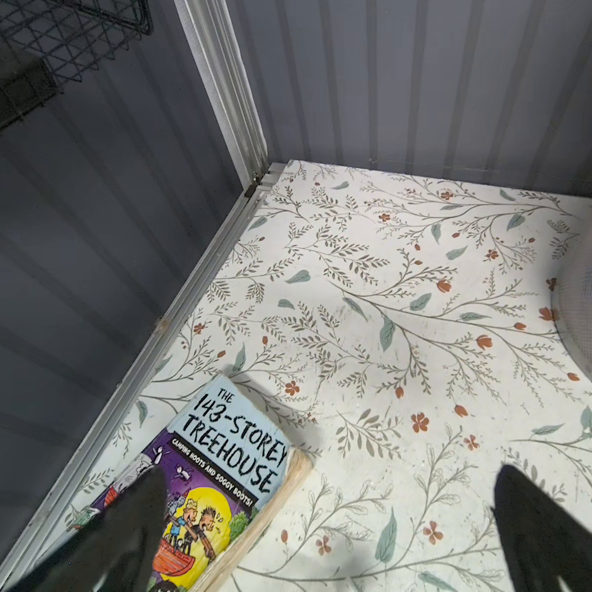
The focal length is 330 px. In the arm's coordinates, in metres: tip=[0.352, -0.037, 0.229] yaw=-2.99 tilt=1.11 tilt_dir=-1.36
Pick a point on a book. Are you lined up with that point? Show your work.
Book: at (207, 481)
Going straight down, the gripper lands at: (357, 537)
Gap right in the image ≈ -0.122 m
Gap up in the image ≈ 0.037 m
Image right, in the arm's axes = (cos(yaw), sin(yaw)) = (cos(-2.99), sin(-2.99)) = (-0.989, -0.151)
Image up, in the arm's axes = (-sin(yaw), cos(yaw)) = (0.151, -0.989)
Move = gap right * image right + gap up * image up = -0.122 * (-0.989, -0.151) + 0.037 * (0.151, -0.989) = (0.126, -0.018) m
New position = tip + move = (0.352, -0.037) + (0.126, -0.018) = (0.478, -0.055) m
Length of the move = sqrt(0.126^2 + (-0.018)^2) = 0.127 m
Lined up (within 0.02 m)? 0.127 >= 0.02, so no
